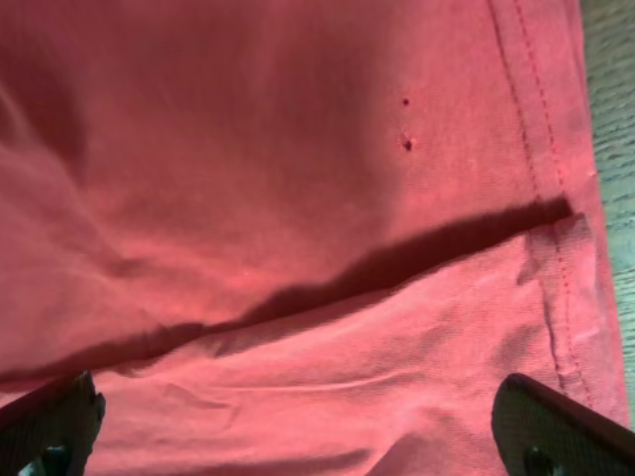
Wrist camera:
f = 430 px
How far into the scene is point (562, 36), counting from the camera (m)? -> 0.106 m, roughly.
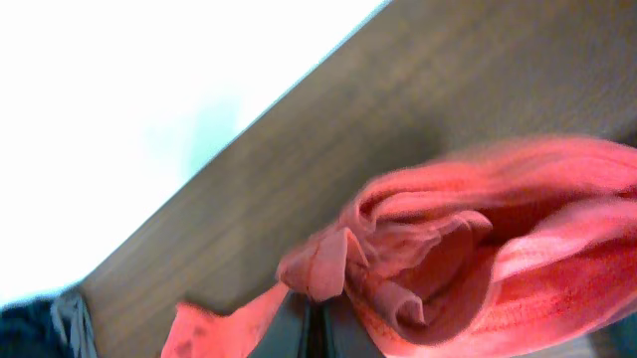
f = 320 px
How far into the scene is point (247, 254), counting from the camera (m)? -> 0.455 m, roughly.
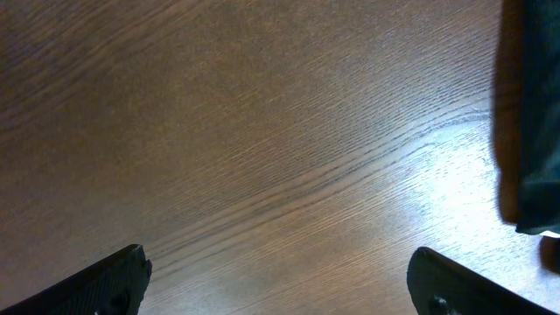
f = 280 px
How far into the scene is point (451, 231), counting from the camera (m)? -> 0.255 m, roughly.
